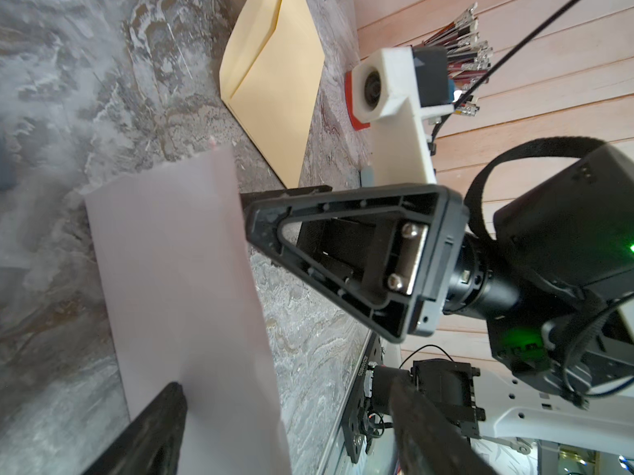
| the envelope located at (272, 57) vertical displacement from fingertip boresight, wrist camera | up: 110 millimetres |
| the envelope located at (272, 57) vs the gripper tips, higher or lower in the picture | higher |
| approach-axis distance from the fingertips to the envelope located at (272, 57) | 223 millimetres |
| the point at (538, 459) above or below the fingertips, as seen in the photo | below |
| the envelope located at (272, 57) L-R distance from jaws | left: 14 millimetres |
